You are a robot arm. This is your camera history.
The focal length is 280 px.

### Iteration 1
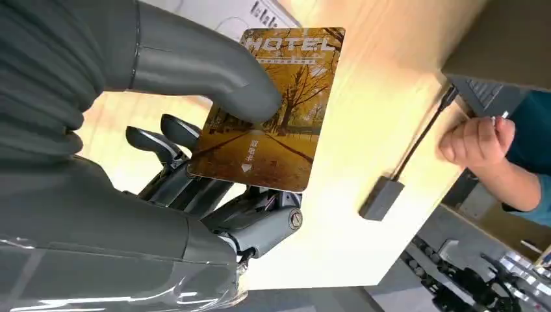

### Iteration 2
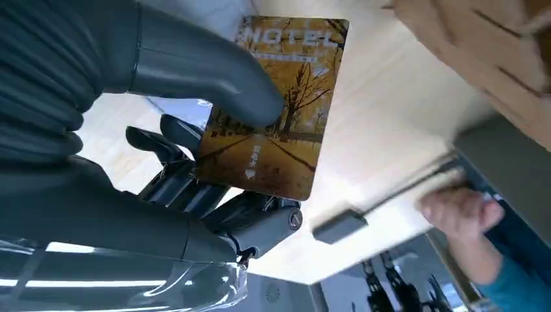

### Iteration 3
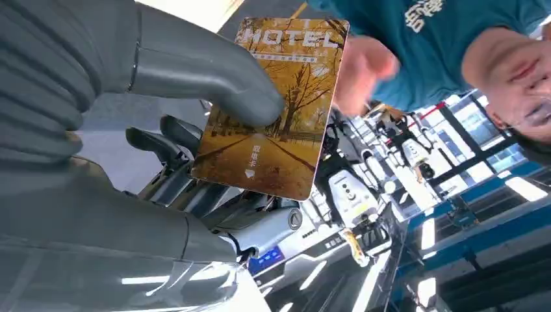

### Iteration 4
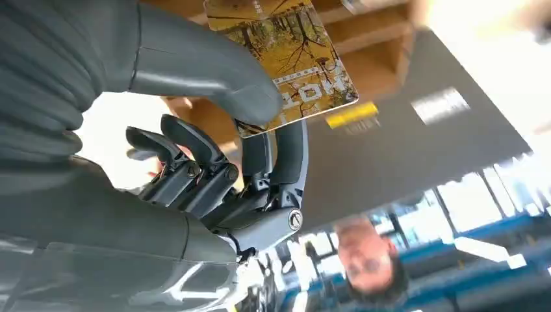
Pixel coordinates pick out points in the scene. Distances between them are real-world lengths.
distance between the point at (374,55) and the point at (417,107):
16.7 centimeters
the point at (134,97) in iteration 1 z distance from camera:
17.7 centimeters
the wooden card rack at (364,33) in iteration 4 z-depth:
21.8 centimeters
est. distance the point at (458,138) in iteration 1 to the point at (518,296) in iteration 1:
199.3 centimeters
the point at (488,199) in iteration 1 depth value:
259.5 centimeters
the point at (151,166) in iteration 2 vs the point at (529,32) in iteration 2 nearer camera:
The point at (529,32) in iteration 2
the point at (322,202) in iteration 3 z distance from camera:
216.1 centimeters
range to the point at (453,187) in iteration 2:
41.6 centimeters
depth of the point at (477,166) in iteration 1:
45.1 centimeters
